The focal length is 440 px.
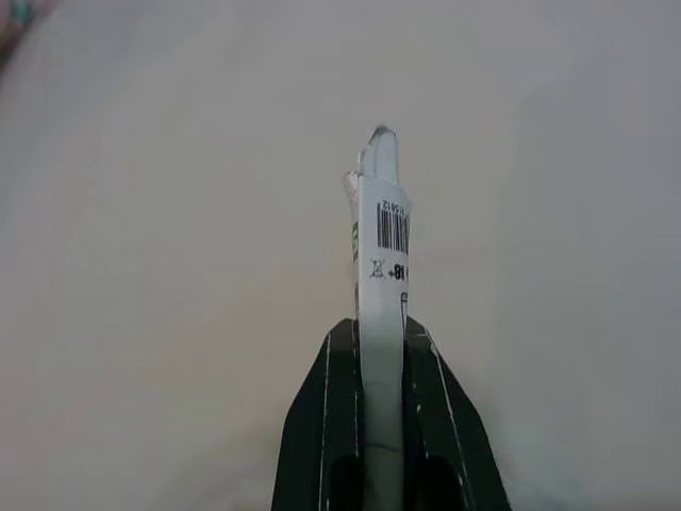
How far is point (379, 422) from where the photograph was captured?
3.02 inches

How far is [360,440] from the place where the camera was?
2.65 inches

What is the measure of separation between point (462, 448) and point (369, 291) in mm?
32

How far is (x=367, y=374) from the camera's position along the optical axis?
0.080 meters

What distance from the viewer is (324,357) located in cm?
8.3

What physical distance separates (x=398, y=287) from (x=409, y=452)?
0.102 ft

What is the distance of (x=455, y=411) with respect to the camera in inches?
2.81

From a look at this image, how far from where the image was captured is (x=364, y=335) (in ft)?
0.269

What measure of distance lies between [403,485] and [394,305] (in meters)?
0.032

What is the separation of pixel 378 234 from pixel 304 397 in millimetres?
37

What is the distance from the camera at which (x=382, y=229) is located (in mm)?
93

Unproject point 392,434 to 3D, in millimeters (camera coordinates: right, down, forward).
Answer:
(8, 32, 76)

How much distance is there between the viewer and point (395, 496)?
0.245 feet

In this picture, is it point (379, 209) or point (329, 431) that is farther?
point (379, 209)

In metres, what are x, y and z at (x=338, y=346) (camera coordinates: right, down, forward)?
(-0.001, 0.018, 0.084)

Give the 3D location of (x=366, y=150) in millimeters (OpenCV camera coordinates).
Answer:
(5, -25, 103)

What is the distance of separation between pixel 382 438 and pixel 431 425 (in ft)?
0.037

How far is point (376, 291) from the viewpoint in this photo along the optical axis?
8.6 centimetres
